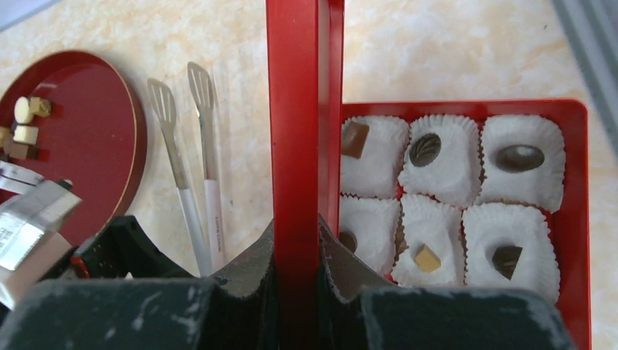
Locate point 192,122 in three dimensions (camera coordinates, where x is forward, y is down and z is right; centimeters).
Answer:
(40.9, -7.1, -15.3)

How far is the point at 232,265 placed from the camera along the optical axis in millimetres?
87

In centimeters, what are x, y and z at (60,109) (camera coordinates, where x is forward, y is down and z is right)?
(48.2, -10.4, -38.4)

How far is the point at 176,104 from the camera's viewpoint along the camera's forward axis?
0.42 meters

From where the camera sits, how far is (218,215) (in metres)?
0.38

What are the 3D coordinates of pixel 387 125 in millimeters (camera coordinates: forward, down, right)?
(320, -53, 79)

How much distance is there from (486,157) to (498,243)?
80 mm

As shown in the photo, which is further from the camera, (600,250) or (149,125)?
(149,125)

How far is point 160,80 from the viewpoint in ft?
1.42

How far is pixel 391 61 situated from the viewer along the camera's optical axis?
13.46 inches

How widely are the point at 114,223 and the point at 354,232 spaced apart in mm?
223

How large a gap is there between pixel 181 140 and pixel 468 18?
0.36 m

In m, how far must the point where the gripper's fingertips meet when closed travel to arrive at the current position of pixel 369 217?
0.19

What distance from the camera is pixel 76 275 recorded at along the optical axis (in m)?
0.23

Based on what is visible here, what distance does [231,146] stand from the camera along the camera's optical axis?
0.39 meters

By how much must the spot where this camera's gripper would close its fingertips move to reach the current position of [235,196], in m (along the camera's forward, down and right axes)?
(0.228, 0.003, -0.084)

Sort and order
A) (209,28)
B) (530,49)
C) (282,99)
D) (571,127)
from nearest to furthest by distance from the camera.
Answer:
(282,99), (571,127), (530,49), (209,28)

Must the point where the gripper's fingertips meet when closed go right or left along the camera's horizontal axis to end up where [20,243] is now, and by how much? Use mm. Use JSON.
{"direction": "left", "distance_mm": 162}

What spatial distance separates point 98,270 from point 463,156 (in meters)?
0.33

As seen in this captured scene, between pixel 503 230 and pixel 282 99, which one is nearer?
pixel 282 99

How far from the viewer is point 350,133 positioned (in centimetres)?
32.8

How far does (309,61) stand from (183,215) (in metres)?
0.37

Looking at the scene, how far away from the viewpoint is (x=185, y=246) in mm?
389

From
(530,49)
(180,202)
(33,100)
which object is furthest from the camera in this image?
(33,100)

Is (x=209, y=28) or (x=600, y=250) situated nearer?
(x=600, y=250)

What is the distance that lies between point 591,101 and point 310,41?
0.33m

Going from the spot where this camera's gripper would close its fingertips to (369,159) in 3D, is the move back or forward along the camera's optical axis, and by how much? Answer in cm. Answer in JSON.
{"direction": "forward", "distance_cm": 17.6}
